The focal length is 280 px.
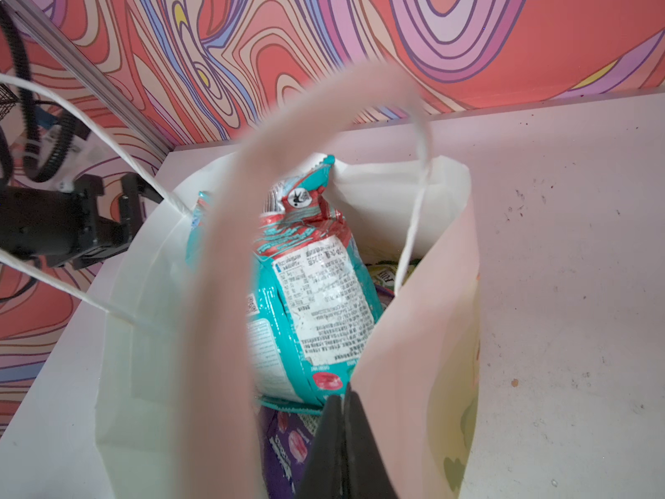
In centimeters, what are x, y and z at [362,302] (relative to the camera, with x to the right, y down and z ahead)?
(1.7, 2.8, 15.8)

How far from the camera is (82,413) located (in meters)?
0.472

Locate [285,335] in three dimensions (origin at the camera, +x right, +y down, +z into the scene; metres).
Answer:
(-0.029, 0.050, 0.177)

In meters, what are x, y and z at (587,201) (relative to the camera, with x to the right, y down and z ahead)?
(0.323, -0.057, 0.344)

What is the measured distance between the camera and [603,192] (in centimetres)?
34.2

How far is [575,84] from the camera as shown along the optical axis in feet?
1.384

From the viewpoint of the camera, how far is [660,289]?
28.0cm

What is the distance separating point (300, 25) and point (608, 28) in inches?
17.30

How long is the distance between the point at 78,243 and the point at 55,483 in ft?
1.313

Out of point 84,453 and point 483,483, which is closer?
point 483,483

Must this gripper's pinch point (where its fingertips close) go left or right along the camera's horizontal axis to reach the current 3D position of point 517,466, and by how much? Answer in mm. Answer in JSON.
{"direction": "right", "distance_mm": 172}

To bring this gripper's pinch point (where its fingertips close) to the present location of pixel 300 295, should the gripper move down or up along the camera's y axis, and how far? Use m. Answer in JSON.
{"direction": "up", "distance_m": 0.025}

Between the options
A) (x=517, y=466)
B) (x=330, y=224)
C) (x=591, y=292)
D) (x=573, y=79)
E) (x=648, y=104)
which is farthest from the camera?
(x=573, y=79)

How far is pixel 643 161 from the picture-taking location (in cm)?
34.2

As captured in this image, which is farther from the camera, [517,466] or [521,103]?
[521,103]

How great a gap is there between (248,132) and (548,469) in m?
0.753

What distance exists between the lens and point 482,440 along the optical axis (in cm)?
27.7

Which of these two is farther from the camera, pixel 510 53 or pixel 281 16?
pixel 281 16

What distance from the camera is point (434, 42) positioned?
1.418 ft

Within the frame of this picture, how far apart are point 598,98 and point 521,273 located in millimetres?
302

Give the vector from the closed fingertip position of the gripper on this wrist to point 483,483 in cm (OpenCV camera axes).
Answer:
(14.1, 15.7, 16.7)

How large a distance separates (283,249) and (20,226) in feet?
0.802

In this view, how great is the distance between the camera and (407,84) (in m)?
0.475

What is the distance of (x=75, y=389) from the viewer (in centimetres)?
50.2

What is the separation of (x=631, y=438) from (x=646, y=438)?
1.1 cm

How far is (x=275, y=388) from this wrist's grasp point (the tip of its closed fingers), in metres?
0.113

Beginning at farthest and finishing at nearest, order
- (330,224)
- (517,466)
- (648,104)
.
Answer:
(648,104), (517,466), (330,224)
